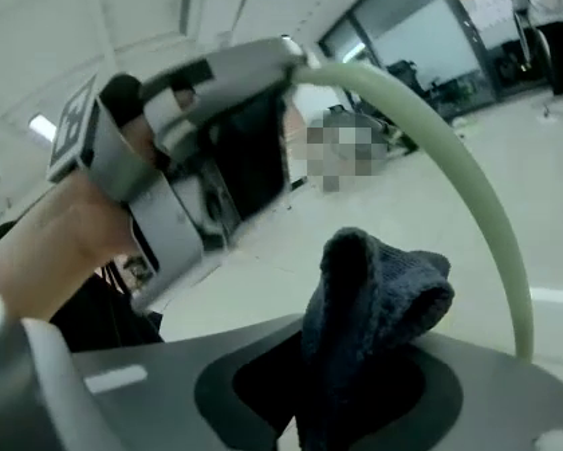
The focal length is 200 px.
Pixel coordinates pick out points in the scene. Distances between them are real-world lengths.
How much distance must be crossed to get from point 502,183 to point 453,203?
0.193 metres

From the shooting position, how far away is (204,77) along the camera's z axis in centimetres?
10.2

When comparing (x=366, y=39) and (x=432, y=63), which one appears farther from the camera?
(x=366, y=39)

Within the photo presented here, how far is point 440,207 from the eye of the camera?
21.62 inches

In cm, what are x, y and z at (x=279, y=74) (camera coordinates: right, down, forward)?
(-0.6, -9.8, 11.7)

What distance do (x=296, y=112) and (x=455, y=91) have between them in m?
3.551

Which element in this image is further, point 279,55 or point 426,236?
point 426,236

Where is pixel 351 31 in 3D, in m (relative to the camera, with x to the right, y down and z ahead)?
(1.028, -3.510, 2.628)

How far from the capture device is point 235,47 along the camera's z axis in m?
0.104

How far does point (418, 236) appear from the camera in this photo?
0.500m

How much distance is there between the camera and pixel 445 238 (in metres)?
0.414

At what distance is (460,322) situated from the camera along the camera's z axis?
0.229m

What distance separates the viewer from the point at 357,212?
3.249 ft

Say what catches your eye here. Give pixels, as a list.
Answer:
- pale green toilet brush (485, 212)
- dark blue-grey cloth (367, 297)

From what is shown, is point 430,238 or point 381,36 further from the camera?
point 381,36

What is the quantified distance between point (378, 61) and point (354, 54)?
546 mm

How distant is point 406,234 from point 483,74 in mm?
3085

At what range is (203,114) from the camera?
11.5 centimetres
